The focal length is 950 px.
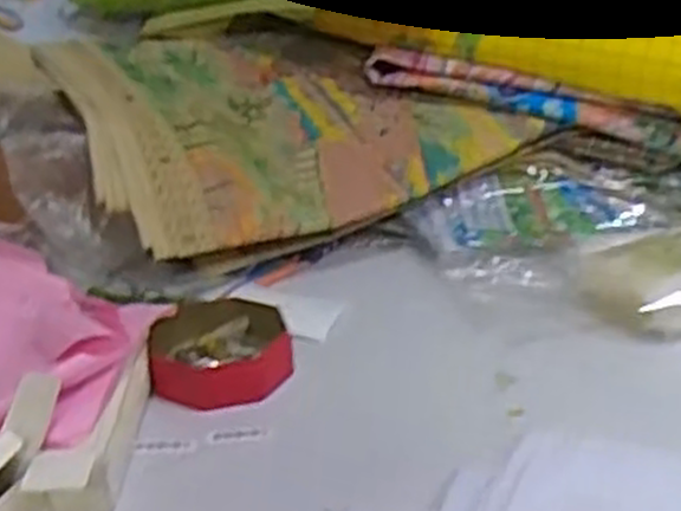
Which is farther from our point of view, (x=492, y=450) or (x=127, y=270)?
(x=127, y=270)

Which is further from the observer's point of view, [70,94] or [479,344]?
[70,94]

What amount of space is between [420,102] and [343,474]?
0.483 metres

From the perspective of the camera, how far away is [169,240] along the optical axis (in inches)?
33.15

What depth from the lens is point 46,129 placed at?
0.875 metres

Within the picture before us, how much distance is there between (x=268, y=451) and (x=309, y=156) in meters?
0.375

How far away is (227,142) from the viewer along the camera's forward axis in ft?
3.067

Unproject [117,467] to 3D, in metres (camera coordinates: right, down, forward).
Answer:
(-0.153, 0.146, 0.651)

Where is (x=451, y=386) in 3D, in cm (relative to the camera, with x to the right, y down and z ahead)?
(8.7, 10.2, 74.3)

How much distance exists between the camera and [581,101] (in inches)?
38.53

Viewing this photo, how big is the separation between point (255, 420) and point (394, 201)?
1.018 feet

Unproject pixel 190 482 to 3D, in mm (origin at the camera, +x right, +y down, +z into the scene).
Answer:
(-103, 156, 652)

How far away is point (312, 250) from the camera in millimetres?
943

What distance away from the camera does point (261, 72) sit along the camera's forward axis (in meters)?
1.057

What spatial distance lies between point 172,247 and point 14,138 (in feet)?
0.533

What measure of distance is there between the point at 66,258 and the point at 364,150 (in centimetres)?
31.8

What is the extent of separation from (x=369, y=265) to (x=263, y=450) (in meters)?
0.298

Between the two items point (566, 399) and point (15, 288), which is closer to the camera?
point (566, 399)

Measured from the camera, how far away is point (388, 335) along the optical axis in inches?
32.29

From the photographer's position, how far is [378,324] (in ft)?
2.751

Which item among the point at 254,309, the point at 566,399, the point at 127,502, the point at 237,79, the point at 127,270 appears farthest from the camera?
the point at 237,79

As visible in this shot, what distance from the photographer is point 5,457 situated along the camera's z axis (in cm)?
59.0

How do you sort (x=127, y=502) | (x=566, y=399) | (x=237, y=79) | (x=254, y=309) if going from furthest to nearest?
(x=237, y=79)
(x=254, y=309)
(x=566, y=399)
(x=127, y=502)
